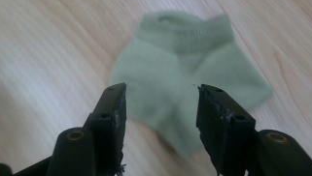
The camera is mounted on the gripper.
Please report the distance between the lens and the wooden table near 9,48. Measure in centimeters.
15.7 centimeters
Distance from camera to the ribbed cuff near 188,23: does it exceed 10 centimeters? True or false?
True
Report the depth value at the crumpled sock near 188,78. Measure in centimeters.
15.4 centimeters
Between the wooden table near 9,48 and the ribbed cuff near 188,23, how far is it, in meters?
0.139 meters
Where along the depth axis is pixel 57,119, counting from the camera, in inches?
6.0 inches
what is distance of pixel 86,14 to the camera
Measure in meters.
0.163 meters
